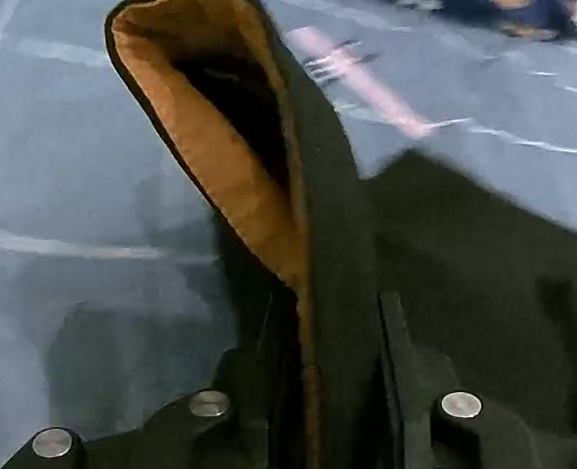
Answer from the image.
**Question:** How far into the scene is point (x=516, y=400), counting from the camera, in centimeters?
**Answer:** About 27.2cm

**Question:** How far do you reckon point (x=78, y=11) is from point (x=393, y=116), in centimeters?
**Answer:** About 24.2cm

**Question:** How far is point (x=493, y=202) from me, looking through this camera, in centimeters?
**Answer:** About 34.6cm

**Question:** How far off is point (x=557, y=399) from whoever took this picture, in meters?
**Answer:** About 0.285m

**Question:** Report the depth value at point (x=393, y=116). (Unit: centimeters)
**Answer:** About 37.8cm

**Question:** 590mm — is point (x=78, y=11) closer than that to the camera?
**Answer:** Yes

